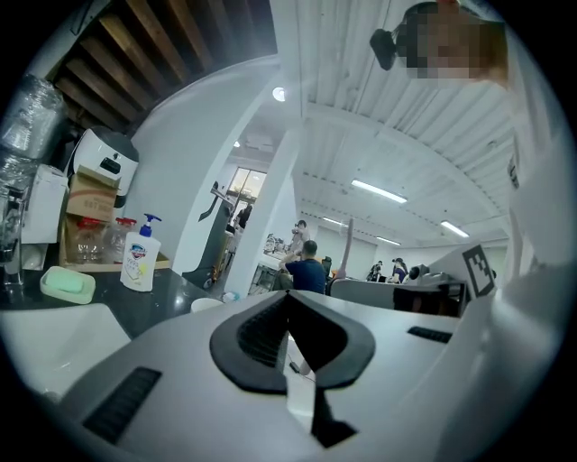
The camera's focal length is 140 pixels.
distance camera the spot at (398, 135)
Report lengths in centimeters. Approximately 123 centimeters.
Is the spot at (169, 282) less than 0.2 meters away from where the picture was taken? no
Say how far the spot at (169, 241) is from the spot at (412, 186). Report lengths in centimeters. My estimate is 351 centimeters.
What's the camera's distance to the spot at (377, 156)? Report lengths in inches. Depth: 71 inches.
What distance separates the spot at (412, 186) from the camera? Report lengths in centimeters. Maybe 202 centimeters.
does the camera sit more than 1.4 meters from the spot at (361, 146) yes
